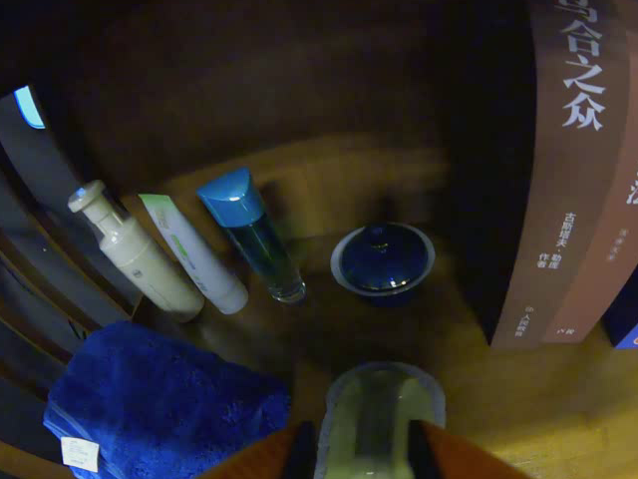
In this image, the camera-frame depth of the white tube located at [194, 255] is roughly 9.7 inches.
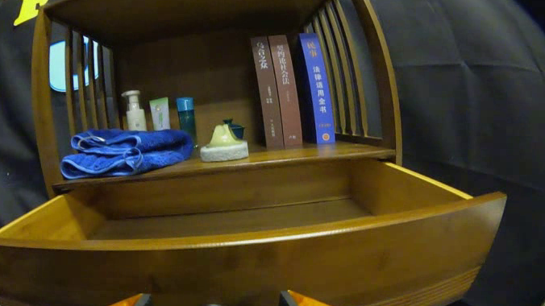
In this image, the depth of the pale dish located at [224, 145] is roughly 15.2 inches.
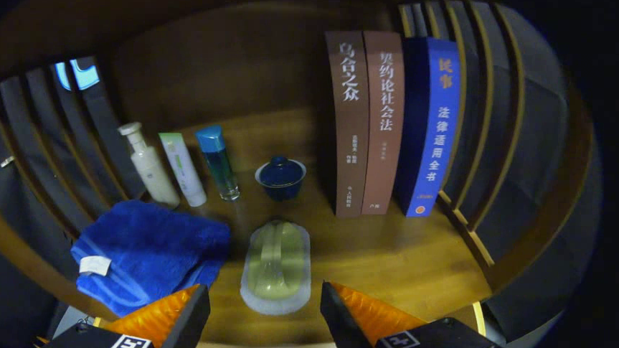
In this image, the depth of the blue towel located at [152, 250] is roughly 7.7 inches.
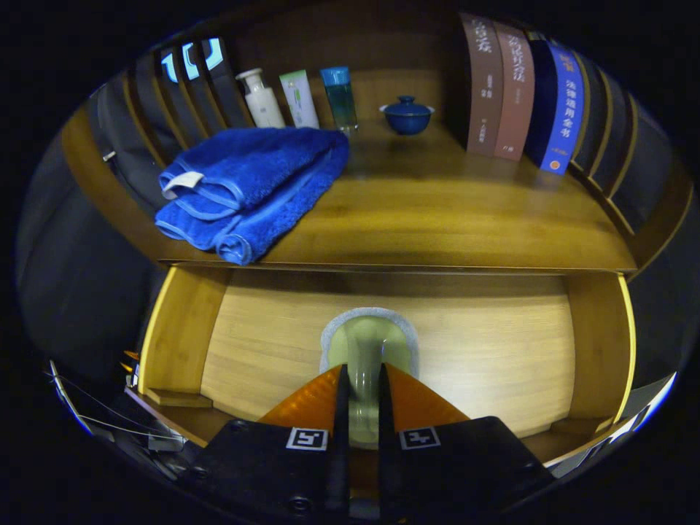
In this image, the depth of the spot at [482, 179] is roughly 8.0 inches.
